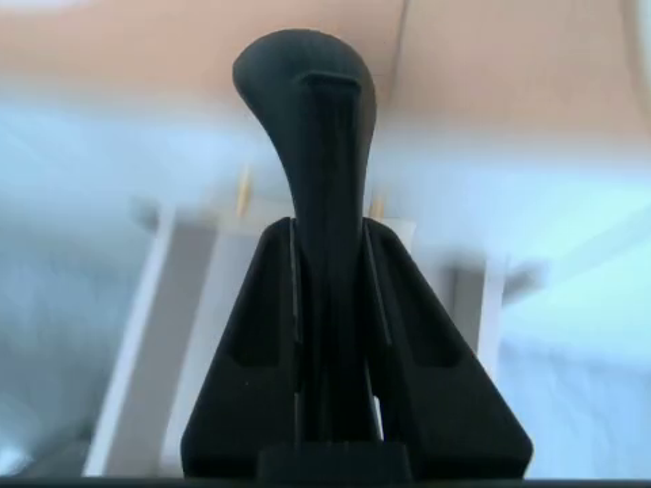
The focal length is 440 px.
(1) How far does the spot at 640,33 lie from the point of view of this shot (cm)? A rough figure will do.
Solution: 18 cm
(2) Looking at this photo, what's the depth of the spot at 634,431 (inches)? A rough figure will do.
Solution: 31 in
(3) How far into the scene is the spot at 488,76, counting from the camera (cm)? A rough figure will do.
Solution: 18 cm
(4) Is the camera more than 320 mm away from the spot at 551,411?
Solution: Yep
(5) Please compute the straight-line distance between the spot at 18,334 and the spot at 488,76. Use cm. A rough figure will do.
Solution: 106 cm
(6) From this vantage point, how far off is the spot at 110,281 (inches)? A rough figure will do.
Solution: 36 in
